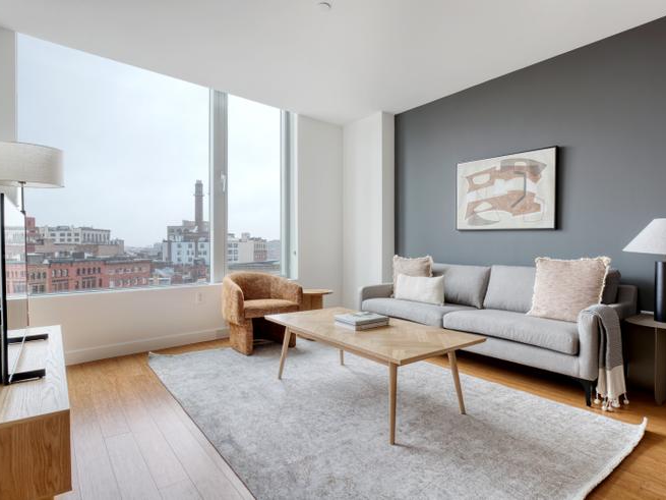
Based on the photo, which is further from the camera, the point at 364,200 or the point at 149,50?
the point at 364,200

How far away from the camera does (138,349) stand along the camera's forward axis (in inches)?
146

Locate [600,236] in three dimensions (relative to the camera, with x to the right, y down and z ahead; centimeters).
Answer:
(220, -11, 312)

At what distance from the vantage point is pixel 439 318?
3.33m

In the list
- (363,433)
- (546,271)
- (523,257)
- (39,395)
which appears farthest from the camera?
(523,257)

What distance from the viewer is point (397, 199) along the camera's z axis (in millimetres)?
4891

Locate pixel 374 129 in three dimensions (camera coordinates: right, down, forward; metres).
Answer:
(0.53, -1.52, 4.88)

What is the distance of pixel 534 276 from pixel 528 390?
3.30 ft

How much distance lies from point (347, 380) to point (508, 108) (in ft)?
9.72

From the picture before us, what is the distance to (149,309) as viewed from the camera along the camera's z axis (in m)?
3.81

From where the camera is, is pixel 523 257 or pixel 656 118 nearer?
pixel 656 118

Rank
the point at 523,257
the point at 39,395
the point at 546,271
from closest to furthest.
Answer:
the point at 39,395 → the point at 546,271 → the point at 523,257

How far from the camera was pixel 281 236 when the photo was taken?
498 centimetres

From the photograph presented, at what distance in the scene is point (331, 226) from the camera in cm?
525

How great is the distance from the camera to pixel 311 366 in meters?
3.23

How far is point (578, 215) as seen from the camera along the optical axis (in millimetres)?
3250

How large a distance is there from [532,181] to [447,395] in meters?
2.14

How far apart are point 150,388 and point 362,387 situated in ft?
4.96

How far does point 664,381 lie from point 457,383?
4.79 ft

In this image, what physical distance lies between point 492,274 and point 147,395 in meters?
3.03

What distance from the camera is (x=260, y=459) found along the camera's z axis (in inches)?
73.2

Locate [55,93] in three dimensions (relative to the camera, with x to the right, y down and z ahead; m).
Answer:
(-2.40, -1.35, 3.42)

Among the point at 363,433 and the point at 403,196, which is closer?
the point at 363,433
